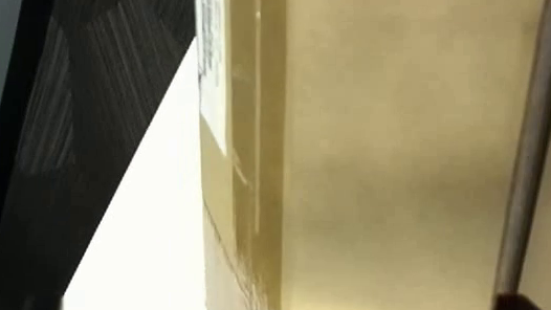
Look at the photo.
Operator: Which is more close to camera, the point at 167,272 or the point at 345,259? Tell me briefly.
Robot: The nearer one is the point at 345,259.
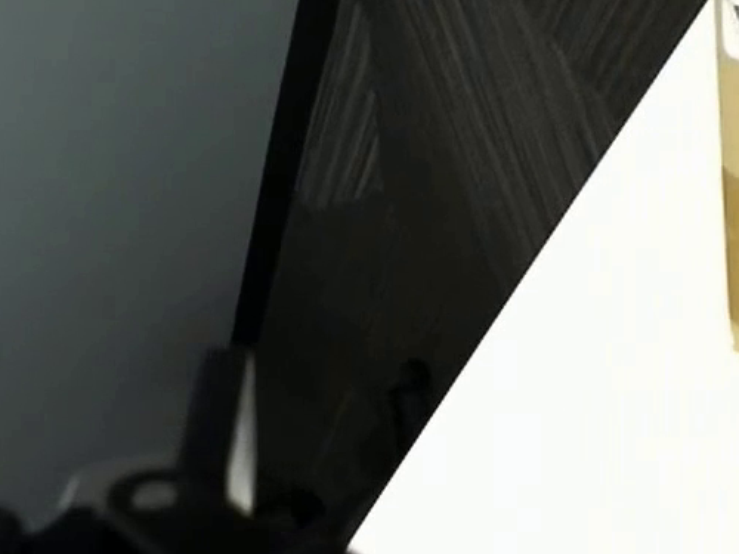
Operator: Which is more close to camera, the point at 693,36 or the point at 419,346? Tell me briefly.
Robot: The nearer one is the point at 693,36.
